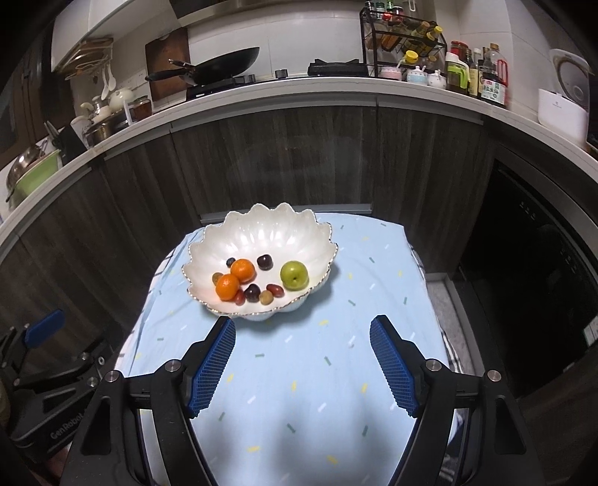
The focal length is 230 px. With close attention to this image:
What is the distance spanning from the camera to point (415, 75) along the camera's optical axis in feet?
1.886

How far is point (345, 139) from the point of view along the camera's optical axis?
55.6cm

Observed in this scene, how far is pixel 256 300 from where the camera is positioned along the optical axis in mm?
387

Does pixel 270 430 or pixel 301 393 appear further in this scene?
pixel 301 393

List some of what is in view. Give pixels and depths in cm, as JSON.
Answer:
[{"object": "small dark fruits", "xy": [252, 292], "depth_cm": 38.3}, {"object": "green fruit", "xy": [294, 274], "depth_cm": 38.1}]

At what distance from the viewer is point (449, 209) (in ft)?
2.195

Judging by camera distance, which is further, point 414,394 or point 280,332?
point 280,332

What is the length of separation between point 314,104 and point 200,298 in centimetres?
51.6

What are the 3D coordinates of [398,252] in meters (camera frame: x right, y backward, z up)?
(0.196, -0.444, 0.009)

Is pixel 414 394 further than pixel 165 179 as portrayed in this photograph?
No

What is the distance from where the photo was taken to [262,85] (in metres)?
0.440

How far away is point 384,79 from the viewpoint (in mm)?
411

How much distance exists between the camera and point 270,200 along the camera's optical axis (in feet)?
2.294

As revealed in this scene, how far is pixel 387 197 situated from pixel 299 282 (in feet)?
1.487

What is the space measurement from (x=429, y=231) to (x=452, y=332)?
431 millimetres

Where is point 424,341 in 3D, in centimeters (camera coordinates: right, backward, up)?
(18.6, -30.0, -12.7)

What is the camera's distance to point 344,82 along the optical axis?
1.407 feet

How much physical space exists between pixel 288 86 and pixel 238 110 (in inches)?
5.86
